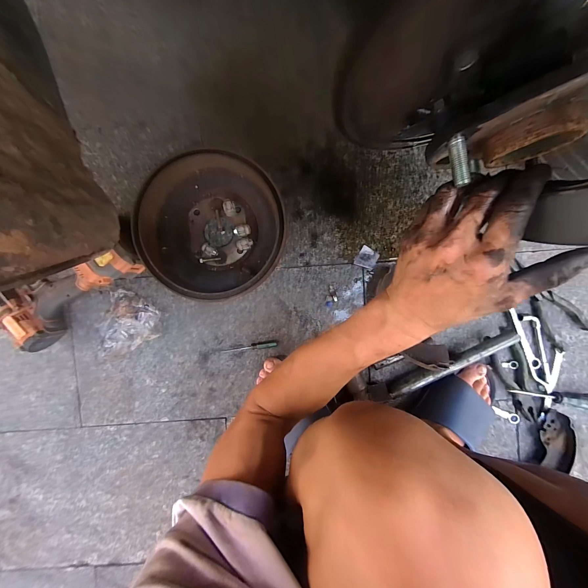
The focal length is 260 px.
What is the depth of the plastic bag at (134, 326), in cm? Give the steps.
Edge pixels: (122, 289), (122, 355)
Real span ≈ 13.1 cm
Span in the image = 355 − 289 = 66 px
Depth = focal length × real span ÷ span in the image = 260 × 13.1 ÷ 66 = 51.6 cm
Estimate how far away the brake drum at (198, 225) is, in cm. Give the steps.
Edge pixels: (131, 225), (284, 225)
Real span ≈ 29.2 cm
Span in the image = 284 − 131 = 153 px
Depth = focal length × real span ÷ span in the image = 260 × 29.2 ÷ 153 = 49.6 cm
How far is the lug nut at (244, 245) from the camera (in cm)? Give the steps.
Edge pixels: (235, 244), (253, 244)
Real span ≈ 3.5 cm
Span in the image = 253 − 235 = 18 px
Depth = focal length × real span ÷ span in the image = 260 × 3.5 ÷ 18 = 50.6 cm
